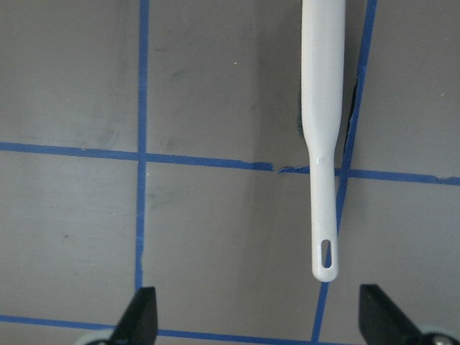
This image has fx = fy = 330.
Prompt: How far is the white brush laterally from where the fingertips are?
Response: 3 inches right

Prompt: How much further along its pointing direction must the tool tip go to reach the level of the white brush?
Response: 6 inches

